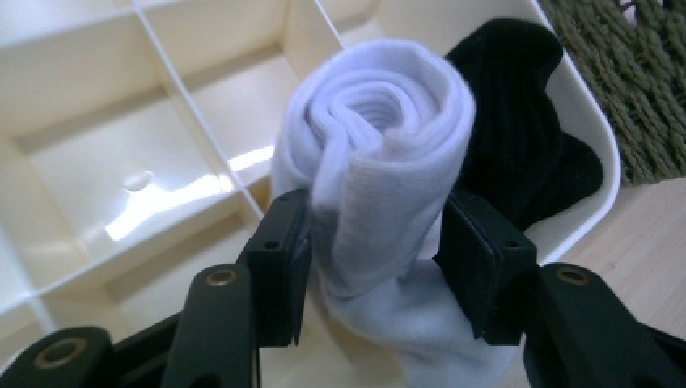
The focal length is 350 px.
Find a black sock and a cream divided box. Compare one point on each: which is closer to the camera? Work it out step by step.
Black sock: pixel (525, 152), depth ~ 10.9 cm
Cream divided box: pixel (97, 97), depth ~ 13.3 cm
Comparison: 10.9 < 13.3
Closer to the camera: black sock
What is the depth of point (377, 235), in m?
0.083
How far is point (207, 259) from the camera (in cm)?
14.4
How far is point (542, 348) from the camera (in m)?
0.065
